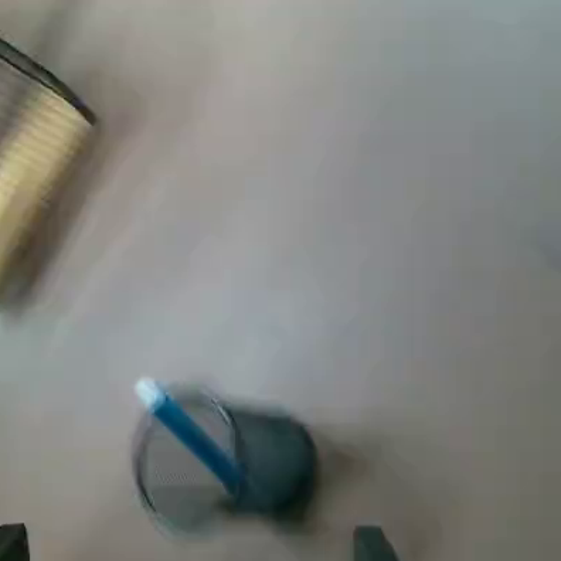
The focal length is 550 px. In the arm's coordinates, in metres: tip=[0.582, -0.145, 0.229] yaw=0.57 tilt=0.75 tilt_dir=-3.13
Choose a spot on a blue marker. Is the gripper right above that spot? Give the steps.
Blue marker: pixel (196, 435)
Where the gripper would land: (445, 502)
Gap right in the image ~ -0.113 m
Gap up in the image ~ 0.040 m
Image right, in the arm's axes = (cos(yaw), sin(yaw)) = (cos(0.57), sin(0.57)) = (0.842, 0.540)
Image up, in the arm's axes = (-sin(yaw), cos(yaw)) = (-0.540, 0.842)
Move = gap right * image right + gap up * image up = -0.113 * (0.842, 0.540) + 0.040 * (-0.540, 0.842) = (-0.117, -0.027) m
Target = tip + move = (0.582, -0.145) + (-0.117, -0.027) = (0.465, -0.172) m
Length of the move = sqrt((-0.117)**2 + (-0.027)**2) = 0.120 m
Lined up (within 0.02 m)? 0.120 >= 0.02, so no
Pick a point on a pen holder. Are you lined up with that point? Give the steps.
Pen holder: pixel (251, 463)
Where the gripper would land: (445, 502)
Gap right in the image ~ -0.103 m
Gap up in the image ~ 0.024 m
Image right, in the arm's axes = (cos(yaw), sin(yaw)) = (cos(0.57), sin(0.57)) = (0.842, 0.540)
Image up, in the arm's axes = (-sin(yaw), cos(yaw)) = (-0.540, 0.842)
Move = gap right * image right + gap up * image up = -0.103 * (0.842, 0.540) + 0.024 * (-0.540, 0.842) = (-0.100, -0.035) m
Target = tip + move = (0.582, -0.145) + (-0.100, -0.035) = (0.482, -0.180) m
Length of the move = sqrt((-0.100)**2 + (-0.035)**2) = 0.106 m
Lined up (within 0.02 m)? 0.106 >= 0.02, so no
